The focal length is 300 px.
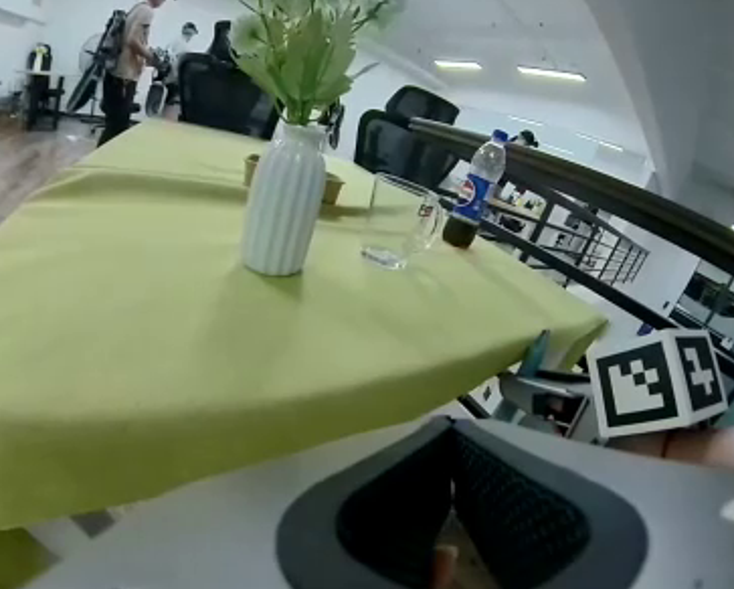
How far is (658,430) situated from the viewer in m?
0.13

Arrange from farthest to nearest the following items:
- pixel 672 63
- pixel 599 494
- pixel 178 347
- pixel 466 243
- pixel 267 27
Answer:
pixel 672 63 > pixel 466 243 > pixel 267 27 > pixel 178 347 > pixel 599 494

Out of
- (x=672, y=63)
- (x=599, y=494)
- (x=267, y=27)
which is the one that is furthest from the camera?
(x=672, y=63)

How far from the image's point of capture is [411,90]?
1148 mm

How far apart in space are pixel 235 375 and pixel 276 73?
0.716ft

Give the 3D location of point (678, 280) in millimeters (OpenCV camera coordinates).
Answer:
(6060, -161, 4087)

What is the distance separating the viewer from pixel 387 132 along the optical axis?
4.019 feet

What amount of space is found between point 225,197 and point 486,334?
37.1cm

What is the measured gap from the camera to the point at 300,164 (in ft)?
0.76

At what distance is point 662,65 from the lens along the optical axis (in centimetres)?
122.7

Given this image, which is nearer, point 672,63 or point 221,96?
point 221,96

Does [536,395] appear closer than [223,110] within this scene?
Yes

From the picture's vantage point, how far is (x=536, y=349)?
29.9 centimetres

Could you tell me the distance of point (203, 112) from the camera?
43.85 inches

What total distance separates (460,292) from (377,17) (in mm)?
311

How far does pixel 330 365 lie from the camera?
0.20 metres

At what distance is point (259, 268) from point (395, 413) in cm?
16.2

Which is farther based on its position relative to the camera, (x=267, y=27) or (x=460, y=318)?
(x=460, y=318)

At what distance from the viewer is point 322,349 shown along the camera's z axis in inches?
8.25

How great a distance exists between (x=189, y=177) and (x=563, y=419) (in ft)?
1.76

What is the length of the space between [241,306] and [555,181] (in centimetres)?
73.2

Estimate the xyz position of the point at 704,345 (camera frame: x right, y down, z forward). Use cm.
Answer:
(23.1, 4.3, 13.3)

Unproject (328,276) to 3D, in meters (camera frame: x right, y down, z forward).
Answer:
(-0.038, -0.018, 0.305)
